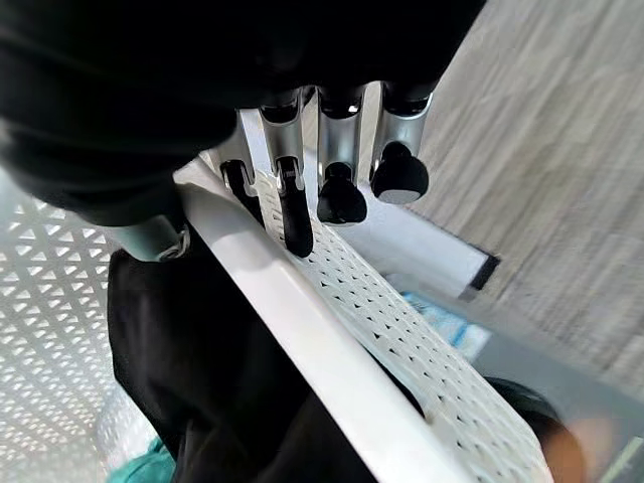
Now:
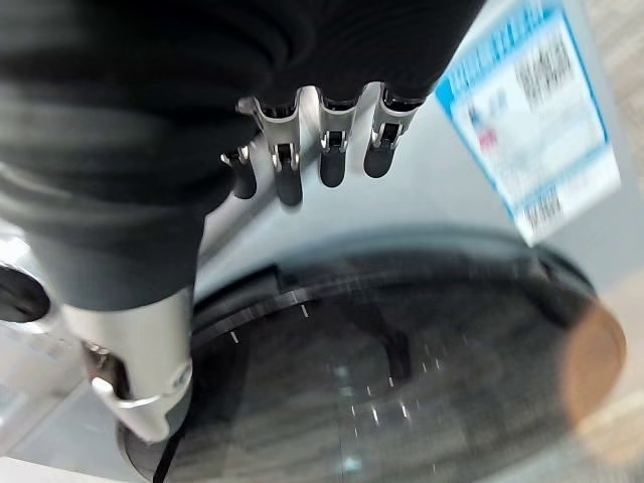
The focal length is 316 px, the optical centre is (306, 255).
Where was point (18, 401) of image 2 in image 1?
out of view
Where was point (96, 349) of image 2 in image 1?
on the gripper
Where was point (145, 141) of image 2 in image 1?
on the gripper
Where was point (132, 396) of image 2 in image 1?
on the gripper
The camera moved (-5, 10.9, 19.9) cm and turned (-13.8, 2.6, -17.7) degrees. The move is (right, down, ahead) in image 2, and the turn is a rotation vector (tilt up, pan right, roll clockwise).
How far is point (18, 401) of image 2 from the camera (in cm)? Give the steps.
In image 1: out of view, so can't triangulate
Depth by eye ≈ 28.9 cm
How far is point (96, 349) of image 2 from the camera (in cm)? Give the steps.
In image 1: it moves with the camera, so can't triangulate
Depth by eye ≈ 6.6 cm
